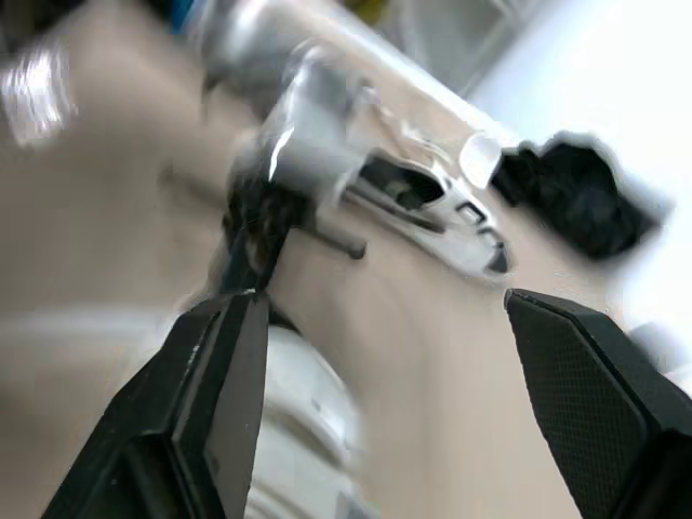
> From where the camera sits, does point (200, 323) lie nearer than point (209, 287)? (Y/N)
Y
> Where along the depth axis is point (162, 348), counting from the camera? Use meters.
0.068m
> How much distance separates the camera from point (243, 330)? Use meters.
0.076m
